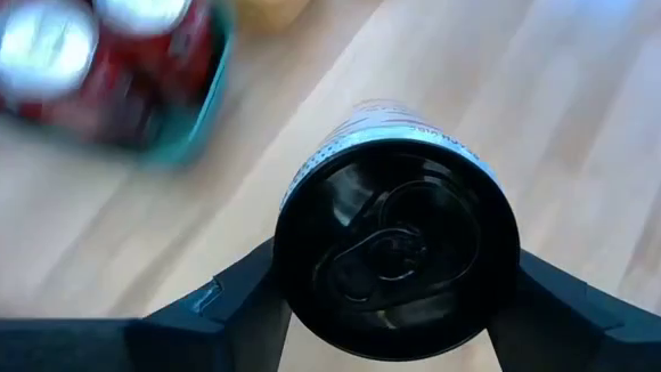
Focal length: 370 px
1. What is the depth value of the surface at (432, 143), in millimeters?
82
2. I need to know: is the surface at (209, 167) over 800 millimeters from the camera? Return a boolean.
false
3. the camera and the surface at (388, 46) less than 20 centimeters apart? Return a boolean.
false
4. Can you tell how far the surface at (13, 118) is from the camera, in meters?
0.313
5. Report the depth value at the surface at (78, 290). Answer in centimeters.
29.9
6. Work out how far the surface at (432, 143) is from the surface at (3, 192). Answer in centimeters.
36.4
